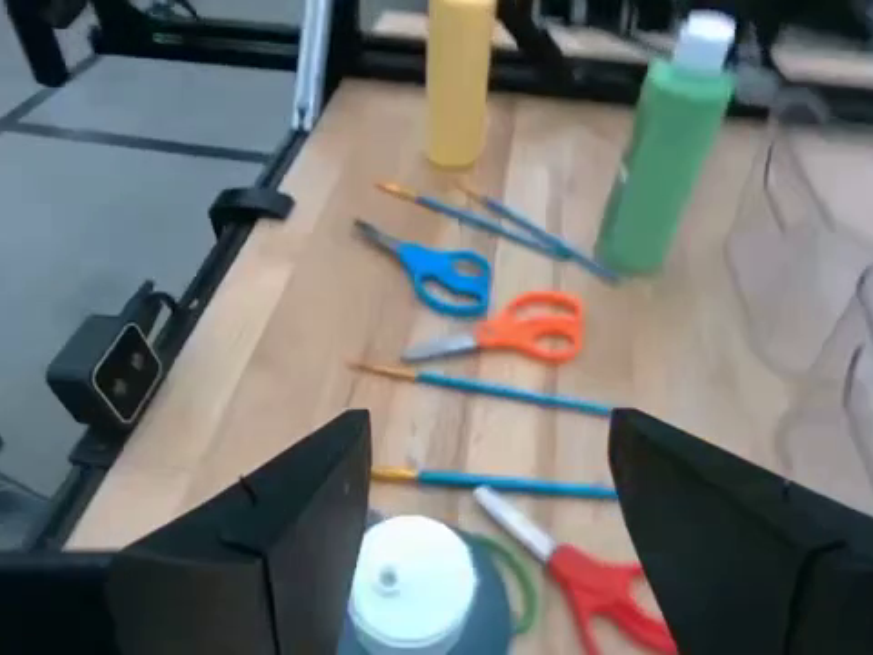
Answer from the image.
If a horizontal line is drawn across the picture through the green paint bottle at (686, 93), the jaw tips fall below it.
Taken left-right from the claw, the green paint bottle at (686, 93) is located 13 cm to the right.
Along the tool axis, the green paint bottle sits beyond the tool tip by 25 cm.
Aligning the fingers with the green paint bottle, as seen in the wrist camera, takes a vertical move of 6 cm up.
